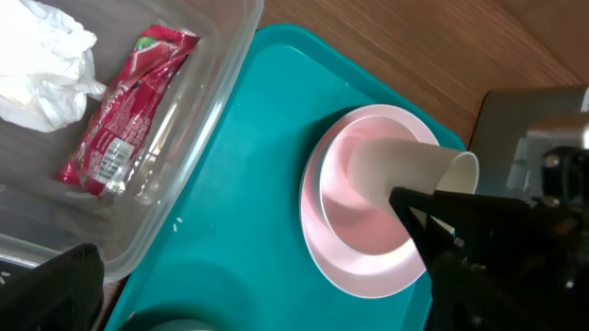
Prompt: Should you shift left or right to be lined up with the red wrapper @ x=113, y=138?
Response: I'm going with left.

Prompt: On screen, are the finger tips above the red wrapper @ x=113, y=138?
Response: No.

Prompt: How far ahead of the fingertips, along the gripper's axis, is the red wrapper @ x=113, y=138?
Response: About 0.147 m along the axis.

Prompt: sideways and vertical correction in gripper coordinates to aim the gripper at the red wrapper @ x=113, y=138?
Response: The gripper should go 0.109 m left and 0.032 m down.

